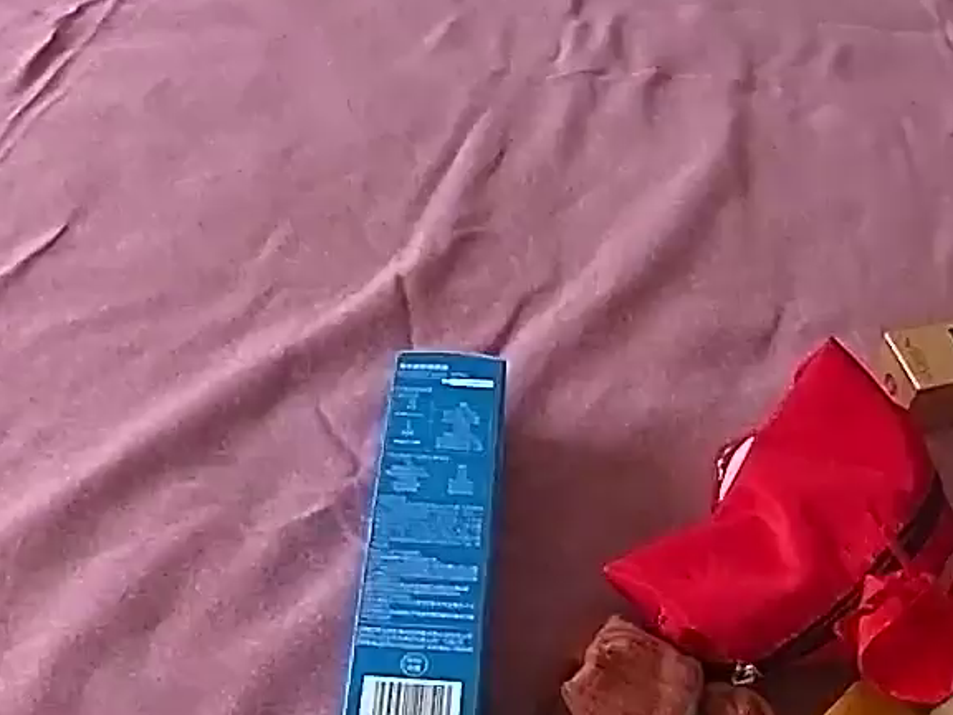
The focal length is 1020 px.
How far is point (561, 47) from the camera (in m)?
0.621
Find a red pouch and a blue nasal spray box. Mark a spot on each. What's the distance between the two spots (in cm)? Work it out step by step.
Red pouch: at (834, 495), depth ≈ 37.2 cm
Blue nasal spray box: at (421, 614), depth ≈ 34.8 cm
Gap across the image ≈ 15.9 cm
Depth gap = 37.2 - 34.8 = 2.4 cm
Straight-line distance = sqrt(gap across the image^2 + depth gap^2) = sqrt(15.9^2 + 2.4^2) = 16.1 cm
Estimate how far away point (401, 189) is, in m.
0.532
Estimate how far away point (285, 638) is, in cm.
38.7
